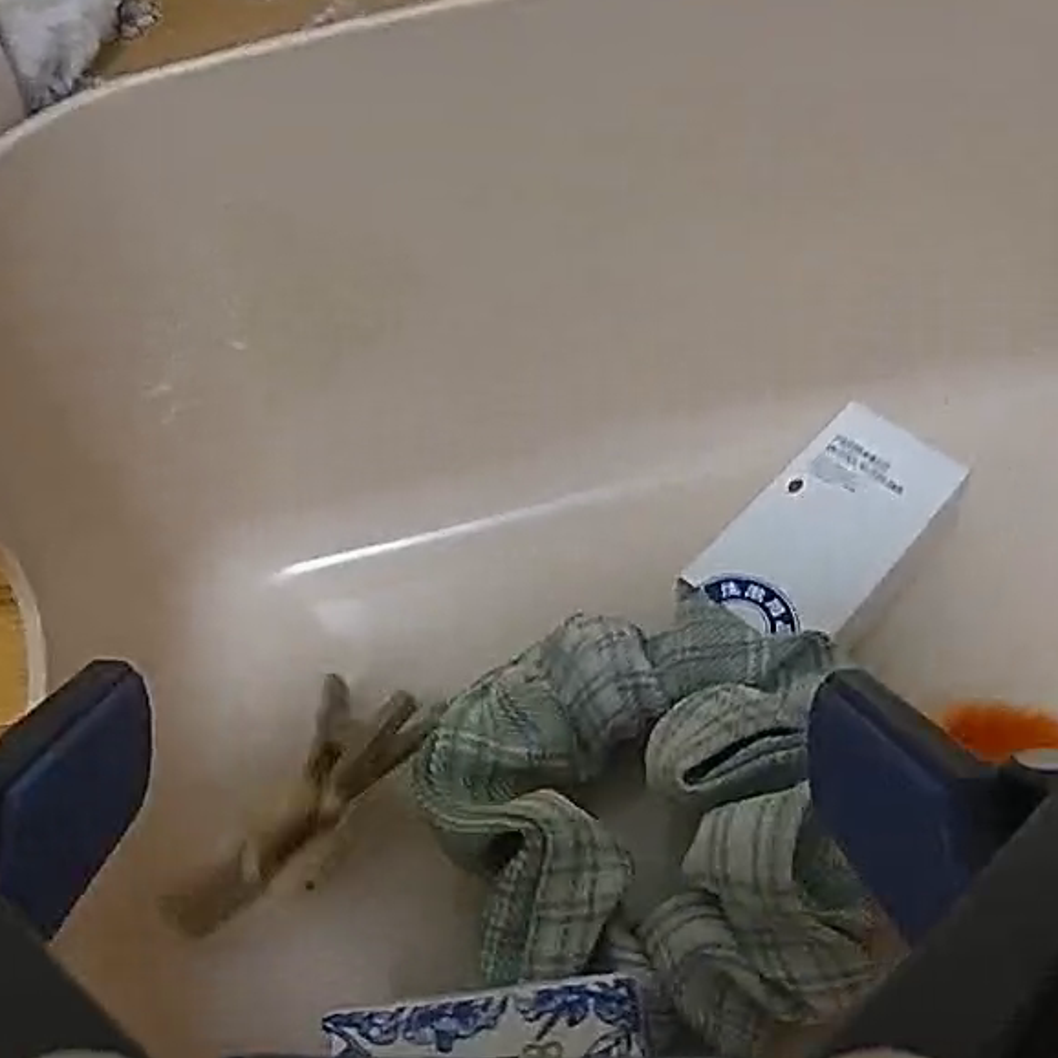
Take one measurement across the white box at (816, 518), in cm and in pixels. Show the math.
Actual span ≈ 3.0 cm
Edge pixels: (771, 484), (890, 575)
Span in pixels = √((890 - 771)² + (575 - 484)²) = 150 px
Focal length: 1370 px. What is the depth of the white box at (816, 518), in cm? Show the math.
Depth = focal length · actual span / span in pixels = 1370 · 3.0 / 150 = 27.4 cm
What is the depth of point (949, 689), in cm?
24.9
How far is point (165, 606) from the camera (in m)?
0.26
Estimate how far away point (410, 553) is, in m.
0.28
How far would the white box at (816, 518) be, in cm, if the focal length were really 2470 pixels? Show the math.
Depth = focal length · actual span / span in pixels = 2470 · 3.0 / 150 = 49.4 cm
